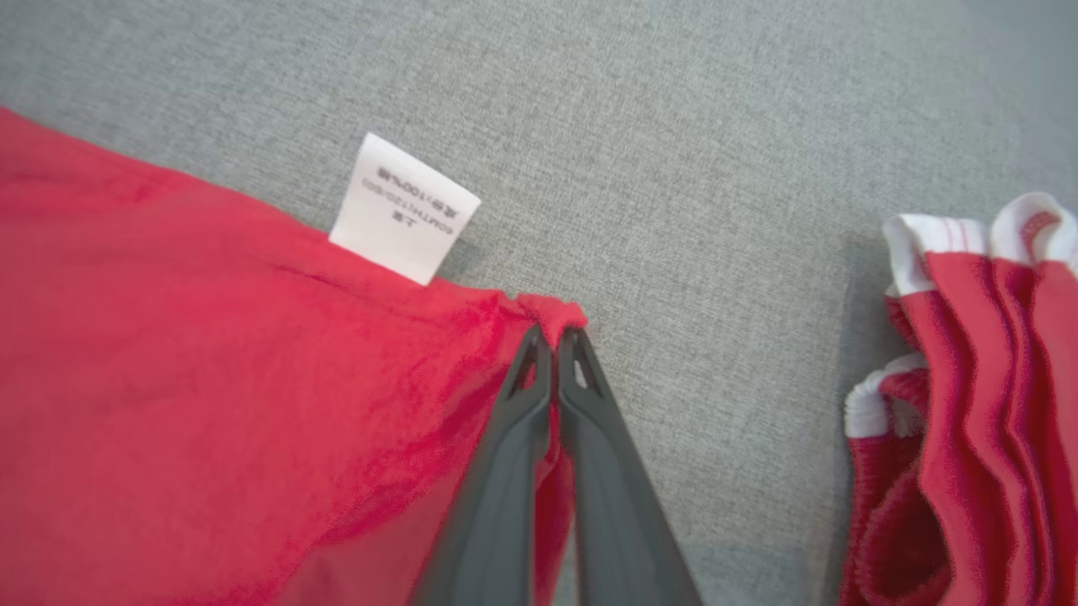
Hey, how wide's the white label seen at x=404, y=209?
2.6 cm

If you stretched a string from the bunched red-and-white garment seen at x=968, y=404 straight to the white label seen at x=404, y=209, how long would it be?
14.3 cm

